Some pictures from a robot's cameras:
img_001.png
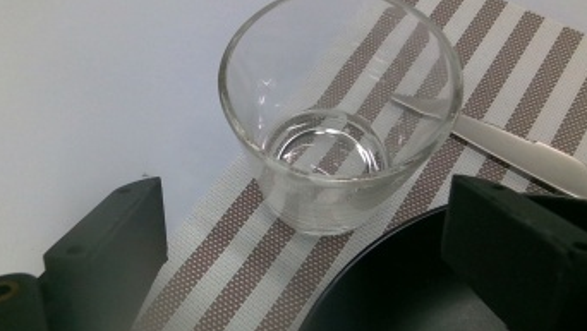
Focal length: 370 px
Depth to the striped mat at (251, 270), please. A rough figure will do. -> The camera is 17 cm from the striped mat at (251, 270).
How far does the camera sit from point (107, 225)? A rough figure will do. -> The camera is 7 cm from point (107, 225).
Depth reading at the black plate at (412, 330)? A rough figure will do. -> Close to 16 cm.
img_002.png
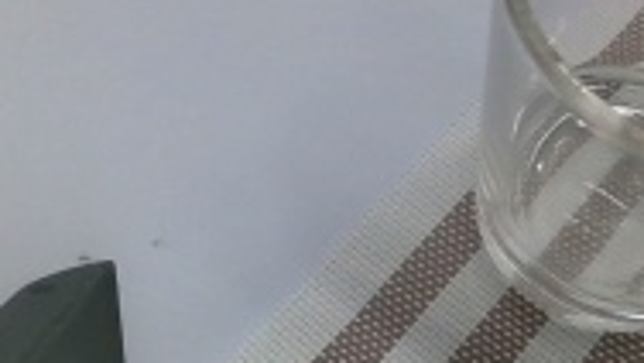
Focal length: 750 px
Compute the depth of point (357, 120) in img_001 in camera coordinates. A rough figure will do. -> 20 cm from the camera.
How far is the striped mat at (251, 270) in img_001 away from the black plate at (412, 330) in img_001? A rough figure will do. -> I get 7 cm.
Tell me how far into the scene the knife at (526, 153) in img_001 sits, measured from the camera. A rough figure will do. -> Approximately 19 cm.
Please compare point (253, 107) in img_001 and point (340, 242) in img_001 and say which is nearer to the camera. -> It's point (253, 107) in img_001.
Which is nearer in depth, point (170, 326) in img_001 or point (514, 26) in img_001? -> Point (170, 326) in img_001.
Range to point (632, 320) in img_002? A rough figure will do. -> That's 16 cm.
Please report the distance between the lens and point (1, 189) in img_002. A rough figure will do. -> 20 cm, roughly.
